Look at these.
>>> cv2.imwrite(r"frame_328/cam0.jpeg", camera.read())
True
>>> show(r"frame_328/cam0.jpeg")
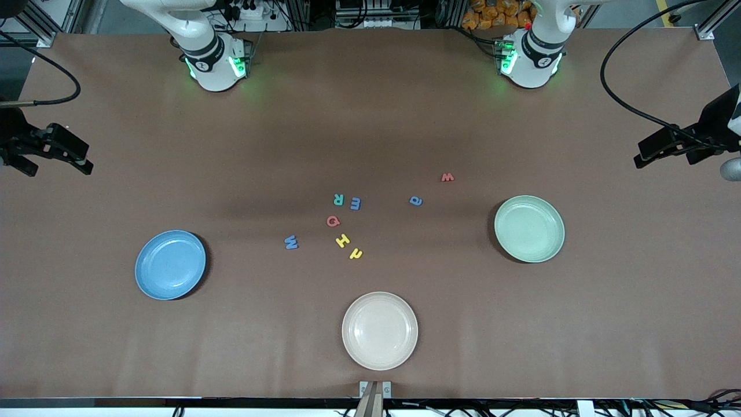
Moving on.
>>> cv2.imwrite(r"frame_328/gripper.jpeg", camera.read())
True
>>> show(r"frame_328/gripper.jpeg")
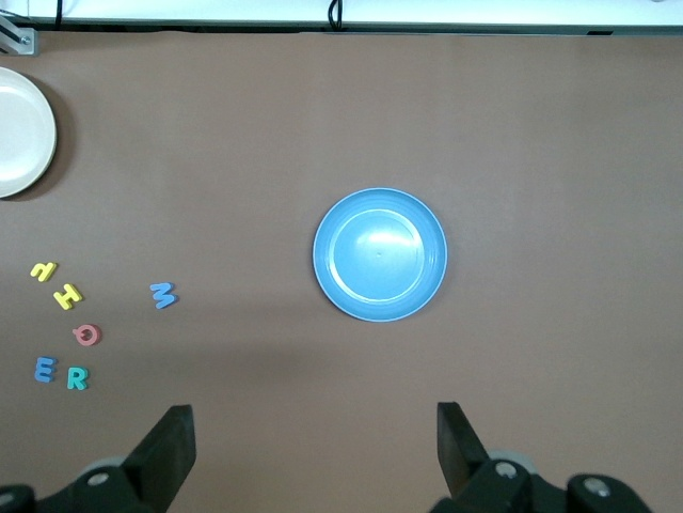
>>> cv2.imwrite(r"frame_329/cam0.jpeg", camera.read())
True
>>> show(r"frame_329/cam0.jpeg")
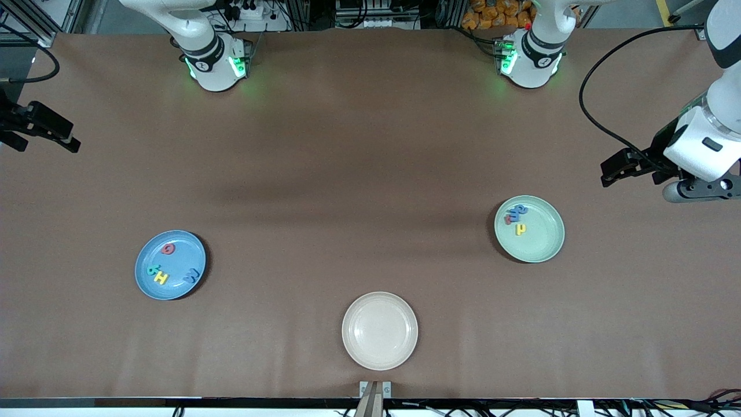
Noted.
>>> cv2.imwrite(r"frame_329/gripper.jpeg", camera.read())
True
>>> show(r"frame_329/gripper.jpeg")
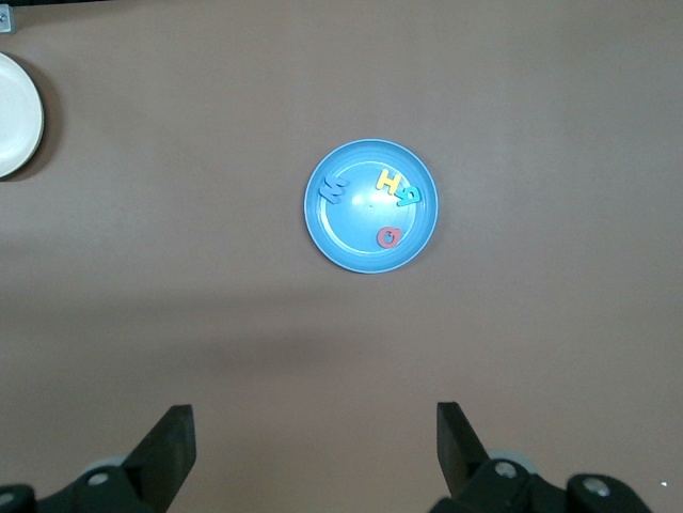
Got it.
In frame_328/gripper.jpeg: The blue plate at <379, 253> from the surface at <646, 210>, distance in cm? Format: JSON {"value_cm": 41.6}
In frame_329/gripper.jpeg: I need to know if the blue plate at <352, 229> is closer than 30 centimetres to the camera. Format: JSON {"value": false}
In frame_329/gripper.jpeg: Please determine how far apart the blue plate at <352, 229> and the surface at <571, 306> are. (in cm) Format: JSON {"value_cm": 35.8}
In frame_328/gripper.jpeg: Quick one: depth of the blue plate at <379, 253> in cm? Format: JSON {"value_cm": 62.9}
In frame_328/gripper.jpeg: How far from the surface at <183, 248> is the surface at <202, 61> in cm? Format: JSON {"value_cm": 29.2}
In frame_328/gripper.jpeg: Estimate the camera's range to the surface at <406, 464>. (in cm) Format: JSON {"value_cm": 63.2}
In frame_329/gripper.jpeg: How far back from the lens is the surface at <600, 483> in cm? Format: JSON {"value_cm": 9.4}
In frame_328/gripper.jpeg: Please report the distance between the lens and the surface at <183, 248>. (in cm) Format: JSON {"value_cm": 63.6}
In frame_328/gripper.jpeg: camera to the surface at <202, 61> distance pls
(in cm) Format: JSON {"value_cm": 63.7}
